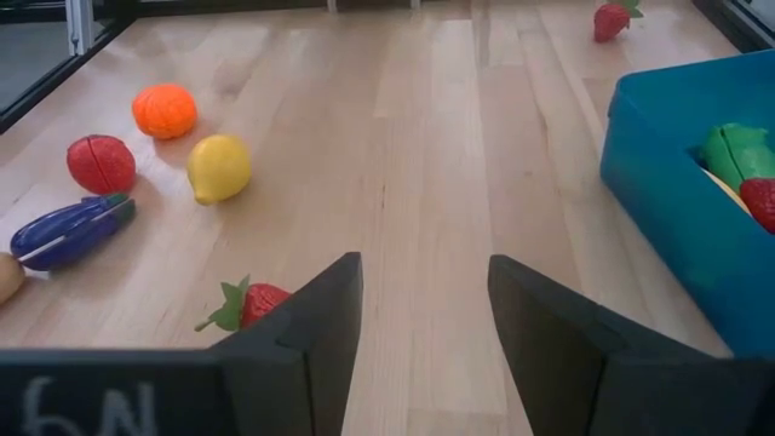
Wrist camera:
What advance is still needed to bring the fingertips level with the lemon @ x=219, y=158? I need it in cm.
17.7
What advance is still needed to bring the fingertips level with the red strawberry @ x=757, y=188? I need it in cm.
10.9
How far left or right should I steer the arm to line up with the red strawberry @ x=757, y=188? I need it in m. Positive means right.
+0.191
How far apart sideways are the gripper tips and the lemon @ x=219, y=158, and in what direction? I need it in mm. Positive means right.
-128
